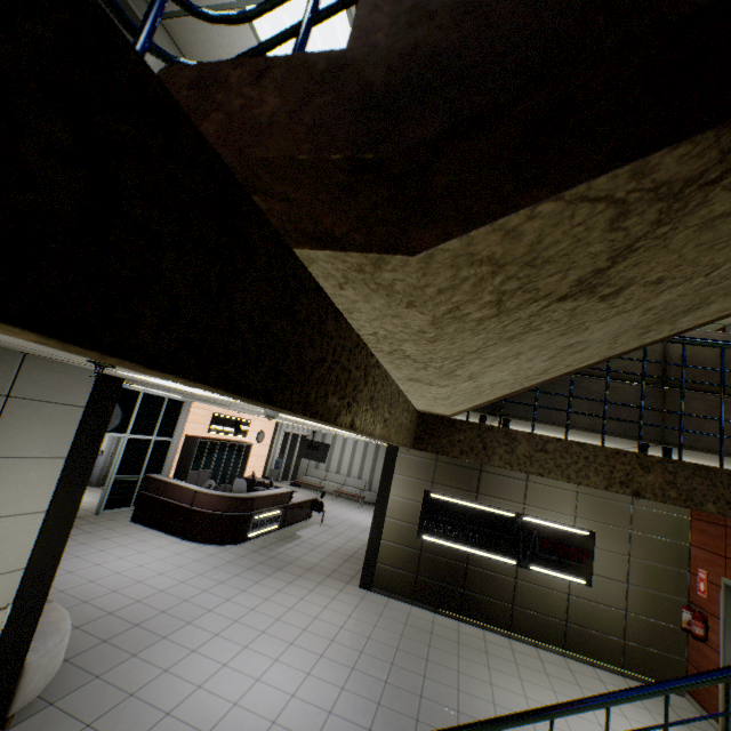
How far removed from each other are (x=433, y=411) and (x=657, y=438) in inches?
68.6

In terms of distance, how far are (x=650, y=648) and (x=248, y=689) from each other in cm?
732

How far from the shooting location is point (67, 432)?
135 inches

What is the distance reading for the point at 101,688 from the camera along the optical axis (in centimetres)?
400

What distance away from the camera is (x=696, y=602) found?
21.9 feet

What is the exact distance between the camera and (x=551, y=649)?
23.6 ft

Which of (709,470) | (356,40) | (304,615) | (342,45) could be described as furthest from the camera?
(304,615)

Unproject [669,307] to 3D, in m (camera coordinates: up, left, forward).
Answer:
(0.27, -1.43, 1.72)

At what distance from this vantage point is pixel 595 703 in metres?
2.20

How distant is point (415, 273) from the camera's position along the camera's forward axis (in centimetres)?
71

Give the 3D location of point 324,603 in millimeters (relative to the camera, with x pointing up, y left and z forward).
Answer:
(-4658, 793, 7148)

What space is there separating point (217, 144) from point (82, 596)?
7624mm

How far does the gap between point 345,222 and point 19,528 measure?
4254 mm

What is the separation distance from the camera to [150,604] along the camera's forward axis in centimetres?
580

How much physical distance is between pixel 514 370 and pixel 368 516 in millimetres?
16127

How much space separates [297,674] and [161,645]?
1860mm

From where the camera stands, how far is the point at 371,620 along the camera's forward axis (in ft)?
22.5

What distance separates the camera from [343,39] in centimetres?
347

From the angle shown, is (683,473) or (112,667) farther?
(112,667)

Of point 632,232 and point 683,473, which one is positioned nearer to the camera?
point 632,232

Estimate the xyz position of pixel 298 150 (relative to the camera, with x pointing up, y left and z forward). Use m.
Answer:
(0.28, 0.09, 0.47)

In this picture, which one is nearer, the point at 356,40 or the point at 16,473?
the point at 356,40

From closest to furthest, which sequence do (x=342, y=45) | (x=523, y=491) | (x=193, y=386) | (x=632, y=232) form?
(x=193, y=386) → (x=632, y=232) → (x=342, y=45) → (x=523, y=491)
